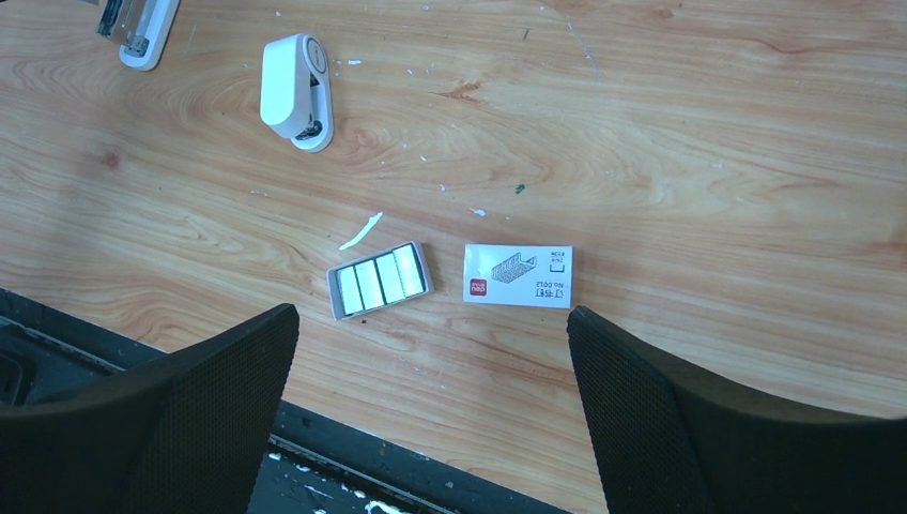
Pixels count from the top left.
Depth to the stapler located at 297,111, please. Roughly is fine. Spell it out. Ten inches
Does the stapler located at 297,111 measure less than 0.9 inches from side to side? Nope
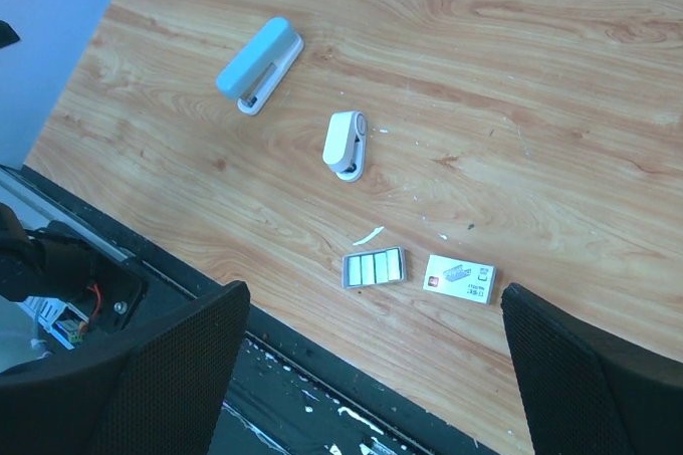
Depth to the stapler located at 251,75, please. Roughly is fine. Spell it out. Eighteen inches
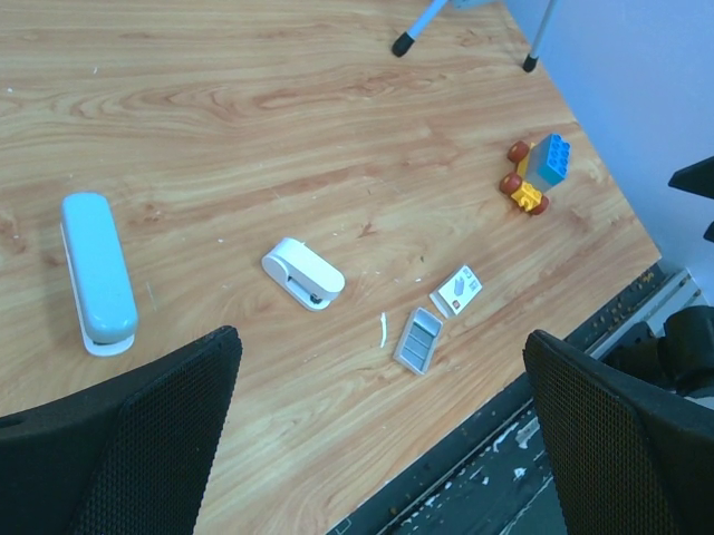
Depth to the stapler located at 296,268, please. Roughly is fine. Spell it out. Fifteen inches
